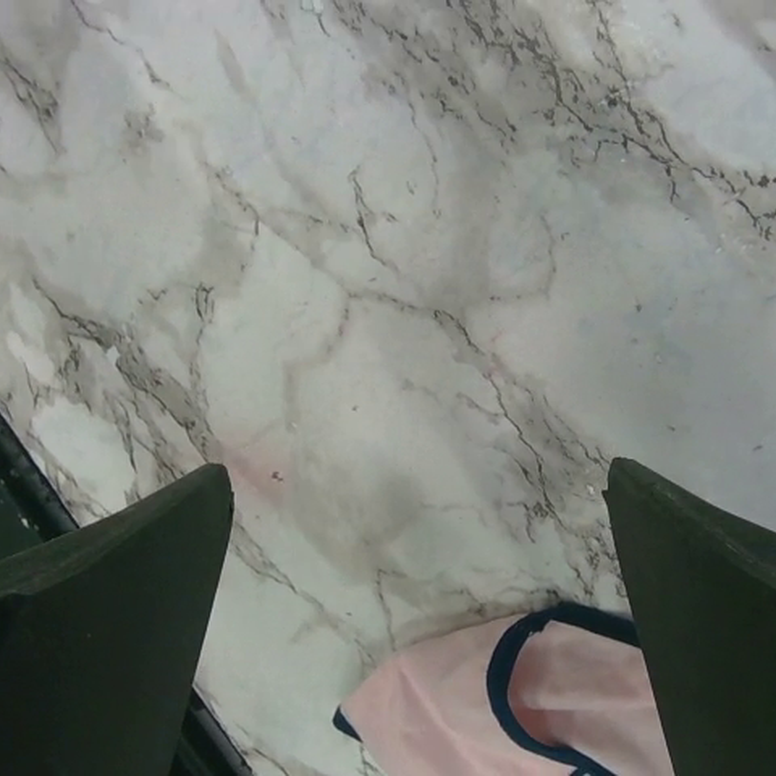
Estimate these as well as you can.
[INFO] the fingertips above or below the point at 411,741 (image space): above
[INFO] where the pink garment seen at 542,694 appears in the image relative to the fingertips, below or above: below
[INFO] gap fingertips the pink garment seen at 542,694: 4.2 in
